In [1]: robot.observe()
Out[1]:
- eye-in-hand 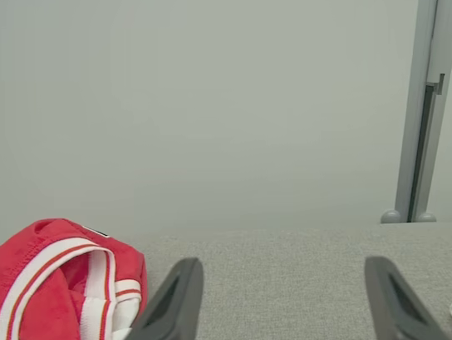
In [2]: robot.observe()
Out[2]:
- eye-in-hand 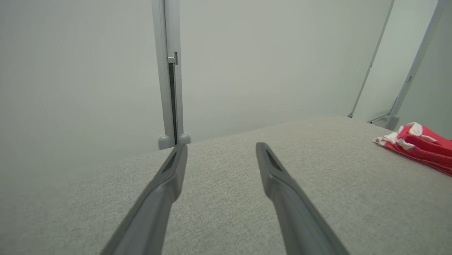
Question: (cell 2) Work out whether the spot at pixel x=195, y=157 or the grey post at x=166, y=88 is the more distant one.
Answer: the grey post at x=166, y=88

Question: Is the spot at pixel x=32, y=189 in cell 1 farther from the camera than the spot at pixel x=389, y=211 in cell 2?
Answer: yes

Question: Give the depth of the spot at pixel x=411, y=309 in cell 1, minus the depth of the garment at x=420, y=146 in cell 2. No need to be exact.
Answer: -20 cm

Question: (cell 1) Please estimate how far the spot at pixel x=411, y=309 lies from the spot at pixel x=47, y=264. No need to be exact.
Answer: 29 cm

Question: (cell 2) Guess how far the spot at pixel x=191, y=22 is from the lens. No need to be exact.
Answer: 47 cm

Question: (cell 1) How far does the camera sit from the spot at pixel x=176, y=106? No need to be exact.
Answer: 78 cm

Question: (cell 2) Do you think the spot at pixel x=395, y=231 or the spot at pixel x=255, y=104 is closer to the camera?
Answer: the spot at pixel x=395, y=231

